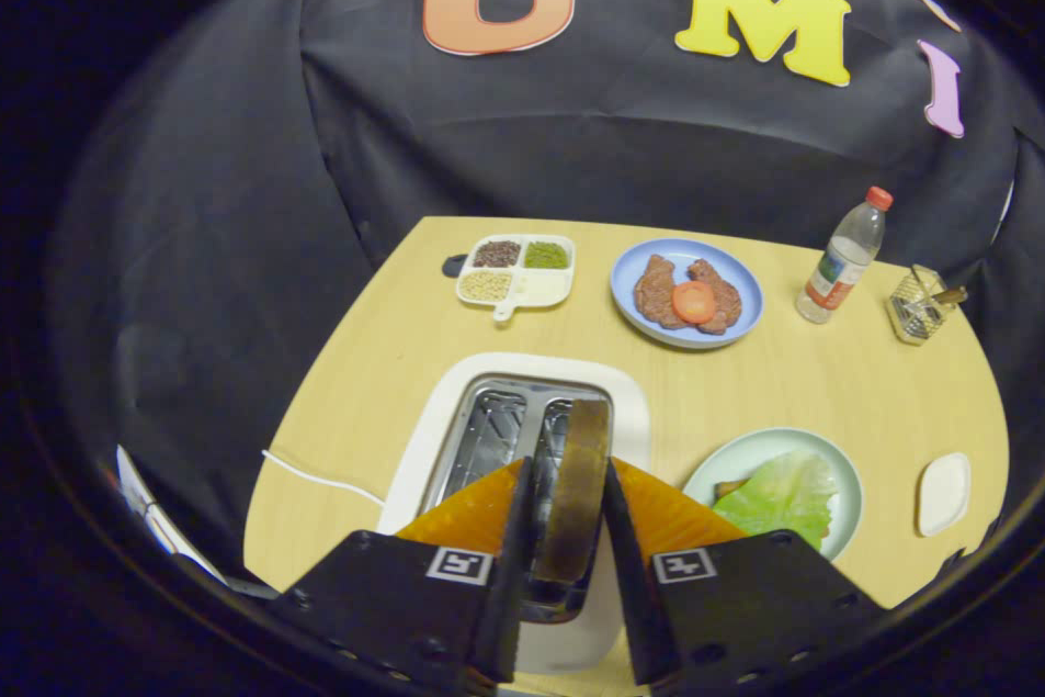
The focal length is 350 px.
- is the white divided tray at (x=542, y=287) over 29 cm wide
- No
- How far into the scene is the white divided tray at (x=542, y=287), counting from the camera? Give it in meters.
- 0.460 m
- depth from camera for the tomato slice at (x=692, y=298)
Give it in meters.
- 0.430 m
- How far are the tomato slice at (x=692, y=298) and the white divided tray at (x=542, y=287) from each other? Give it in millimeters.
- 194 mm
